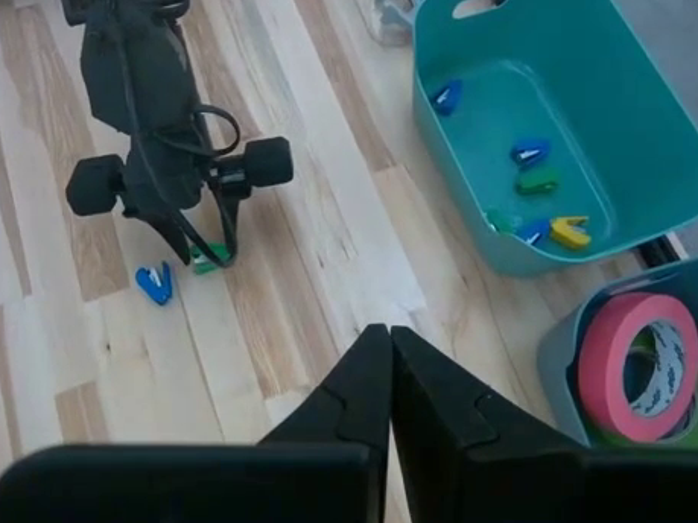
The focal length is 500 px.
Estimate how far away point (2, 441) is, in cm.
43.0
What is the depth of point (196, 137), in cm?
36.7
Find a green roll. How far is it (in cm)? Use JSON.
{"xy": [695, 432], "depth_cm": 42.2}
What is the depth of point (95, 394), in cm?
44.5
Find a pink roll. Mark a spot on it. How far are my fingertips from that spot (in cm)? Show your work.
Where the fingertips would meet: pixel (394, 346), depth ≈ 10.9 cm
Pink roll: pixel (644, 418), depth ≈ 39.8 cm
Ahead = object depth - fingertip depth = 39.8 - 10.9 = 28.9 cm
Right of the fingertips ≈ 23.1 cm
Down from the fingertips ≈ 10.9 cm
Distance = √(ahead² + right² + down²) = √(28.9² + 23.1² + 10.9²) = 38.6 cm
